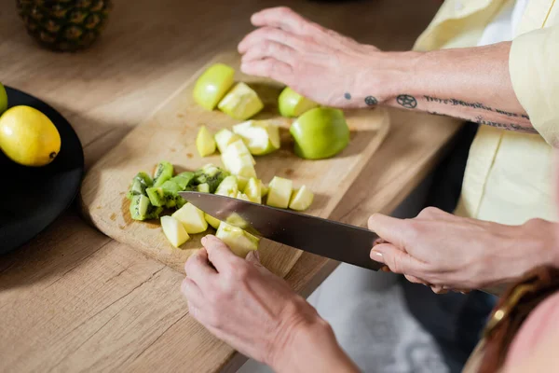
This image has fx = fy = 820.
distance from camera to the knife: 79 centimetres
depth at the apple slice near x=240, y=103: 94 centimetres
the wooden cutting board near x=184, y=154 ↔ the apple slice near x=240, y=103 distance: 10 centimetres
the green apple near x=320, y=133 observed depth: 89 centimetres
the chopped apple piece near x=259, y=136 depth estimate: 90 centimetres
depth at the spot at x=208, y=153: 90 centimetres
